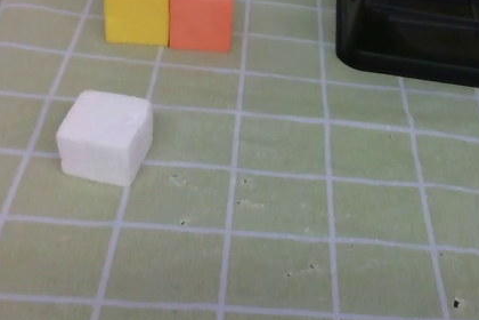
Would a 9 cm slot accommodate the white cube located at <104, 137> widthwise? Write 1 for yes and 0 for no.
1
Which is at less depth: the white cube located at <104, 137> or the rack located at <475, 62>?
The white cube.
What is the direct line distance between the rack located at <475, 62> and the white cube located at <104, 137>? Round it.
23 cm.
